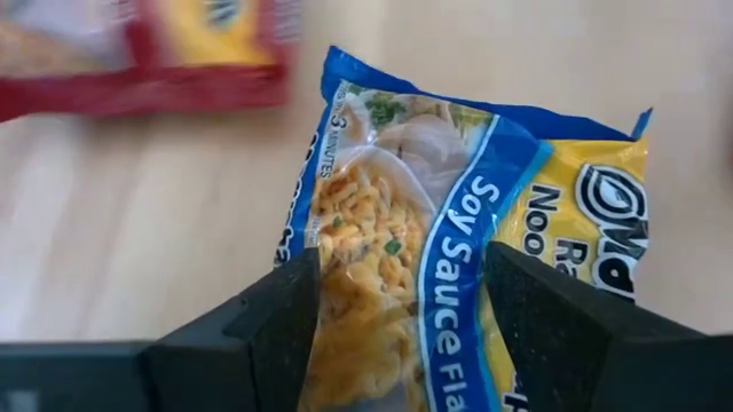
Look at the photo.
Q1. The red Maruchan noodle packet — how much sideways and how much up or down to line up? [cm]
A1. 7.0 left; 5.2 up

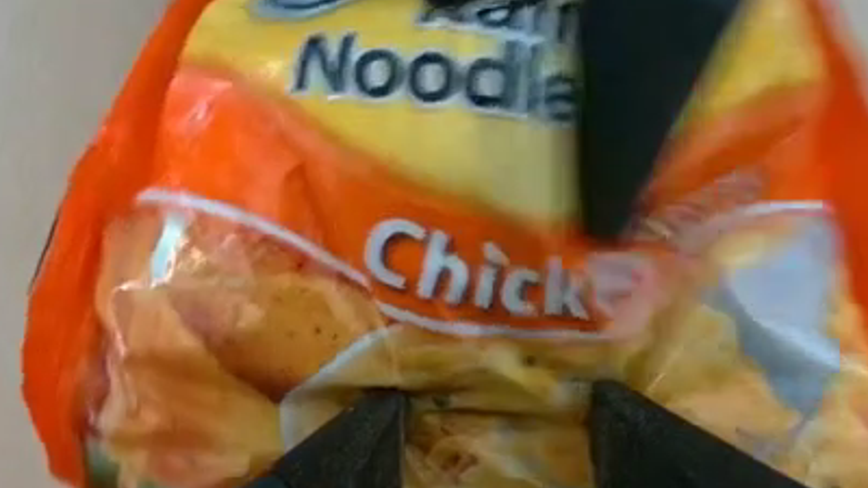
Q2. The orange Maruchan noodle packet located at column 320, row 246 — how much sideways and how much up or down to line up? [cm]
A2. 2.6 left; 2.5 up

